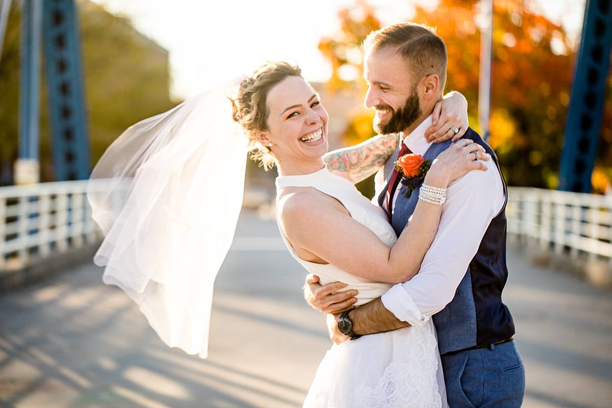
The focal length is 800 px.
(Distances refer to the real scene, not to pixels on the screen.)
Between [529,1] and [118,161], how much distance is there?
819 inches

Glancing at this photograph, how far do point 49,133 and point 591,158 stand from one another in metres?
21.9

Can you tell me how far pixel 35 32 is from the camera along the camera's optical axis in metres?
14.3

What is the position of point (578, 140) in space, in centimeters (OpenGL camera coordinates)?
(510, 119, -1501)

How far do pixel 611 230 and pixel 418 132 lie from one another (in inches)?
515

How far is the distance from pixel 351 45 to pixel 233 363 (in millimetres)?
21942

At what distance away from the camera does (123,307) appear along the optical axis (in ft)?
33.1

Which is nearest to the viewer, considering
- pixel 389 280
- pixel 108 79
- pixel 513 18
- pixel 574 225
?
pixel 389 280

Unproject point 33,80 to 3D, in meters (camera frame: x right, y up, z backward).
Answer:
(-4.93, 2.24, -14.51)

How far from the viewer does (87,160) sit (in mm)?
17172

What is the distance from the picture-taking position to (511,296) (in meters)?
11.0

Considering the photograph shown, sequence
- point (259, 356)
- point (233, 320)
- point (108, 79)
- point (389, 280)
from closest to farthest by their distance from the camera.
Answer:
point (389, 280), point (259, 356), point (233, 320), point (108, 79)

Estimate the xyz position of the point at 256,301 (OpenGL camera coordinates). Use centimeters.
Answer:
(-64, -128, -1051)

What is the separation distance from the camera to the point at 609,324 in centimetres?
905

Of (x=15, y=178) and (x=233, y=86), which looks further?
(x=15, y=178)

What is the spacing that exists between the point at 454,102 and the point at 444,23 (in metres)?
21.6

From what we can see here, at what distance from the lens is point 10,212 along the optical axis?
42.7 feet

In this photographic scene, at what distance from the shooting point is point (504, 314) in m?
3.05

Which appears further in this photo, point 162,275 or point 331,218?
point 162,275

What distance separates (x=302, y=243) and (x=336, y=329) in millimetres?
427

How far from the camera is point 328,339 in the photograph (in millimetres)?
8094

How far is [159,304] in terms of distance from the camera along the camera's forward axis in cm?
393
